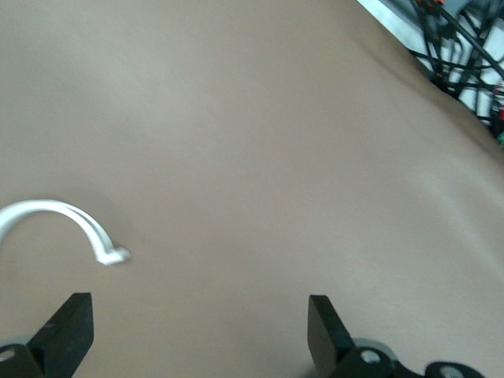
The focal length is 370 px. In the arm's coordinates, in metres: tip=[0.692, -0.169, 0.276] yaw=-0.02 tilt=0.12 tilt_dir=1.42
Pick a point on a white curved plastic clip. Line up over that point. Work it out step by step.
White curved plastic clip: pixel (42, 206)
Going straight down, the gripper lands at: (211, 234)
Gap right in the picture: about -0.202 m
Gap up in the picture: about 0.038 m
Picture right, in the arm's axes = (cos(yaw), sin(yaw)) = (cos(-0.02), sin(-0.02)) = (1.000, -0.020)
Picture up, in the arm's axes = (-sin(yaw), cos(yaw)) = (0.020, 1.000)
Move = gap right * picture right + gap up * picture up = -0.202 * (1.000, -0.020) + 0.038 * (0.020, 1.000) = (-0.201, 0.042) m
Target = tip + move = (0.692, -0.169) + (-0.201, 0.042) = (0.491, -0.127) m
Distance to move = sqrt((-0.201)^2 + 0.042^2) = 0.205 m
Already lined up (within 0.02 m)? 0.205 >= 0.02, so no
